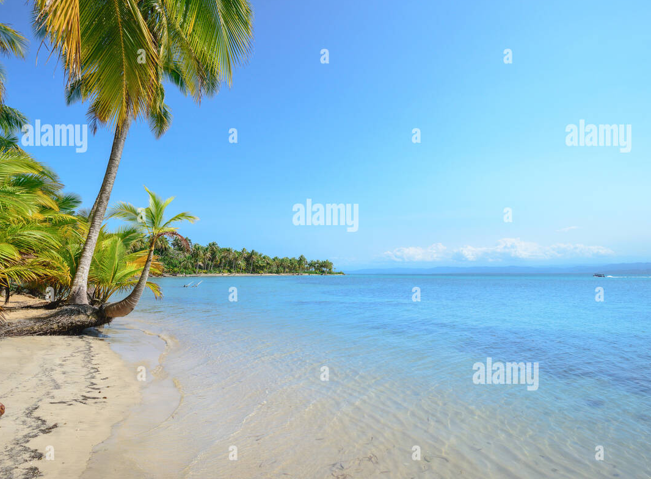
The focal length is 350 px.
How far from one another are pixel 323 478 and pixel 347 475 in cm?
28

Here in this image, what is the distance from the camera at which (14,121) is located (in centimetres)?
2010

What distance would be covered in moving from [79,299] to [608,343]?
59.9 feet

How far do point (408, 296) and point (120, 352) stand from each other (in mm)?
33467

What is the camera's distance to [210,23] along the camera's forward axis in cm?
508

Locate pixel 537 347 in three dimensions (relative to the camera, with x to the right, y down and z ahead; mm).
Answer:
(7182, 3676, 11669)

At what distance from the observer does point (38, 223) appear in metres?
9.62

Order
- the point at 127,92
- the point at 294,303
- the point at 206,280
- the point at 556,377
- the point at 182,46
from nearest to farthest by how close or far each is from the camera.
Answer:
the point at 127,92 → the point at 556,377 → the point at 182,46 → the point at 294,303 → the point at 206,280

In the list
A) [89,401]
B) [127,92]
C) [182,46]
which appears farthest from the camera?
[182,46]

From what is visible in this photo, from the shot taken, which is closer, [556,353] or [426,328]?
[556,353]

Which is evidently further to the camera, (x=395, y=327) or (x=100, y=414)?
(x=395, y=327)

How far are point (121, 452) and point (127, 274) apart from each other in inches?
465

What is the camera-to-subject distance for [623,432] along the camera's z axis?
16.8 ft

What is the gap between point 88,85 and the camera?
4559 mm

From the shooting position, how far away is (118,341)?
425 inches

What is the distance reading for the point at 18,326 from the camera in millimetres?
9129

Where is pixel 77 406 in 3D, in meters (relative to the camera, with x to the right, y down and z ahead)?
(-3.66, 2.47, 5.08)

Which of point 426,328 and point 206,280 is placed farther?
point 206,280

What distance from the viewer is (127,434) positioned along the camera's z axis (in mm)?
4401

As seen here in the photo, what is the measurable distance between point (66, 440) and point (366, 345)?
862 cm

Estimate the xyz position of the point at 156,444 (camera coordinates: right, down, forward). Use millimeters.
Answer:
(-2082, 2526, 4214)

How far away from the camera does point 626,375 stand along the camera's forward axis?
27.1 ft

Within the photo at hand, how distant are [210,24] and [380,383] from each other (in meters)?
7.13
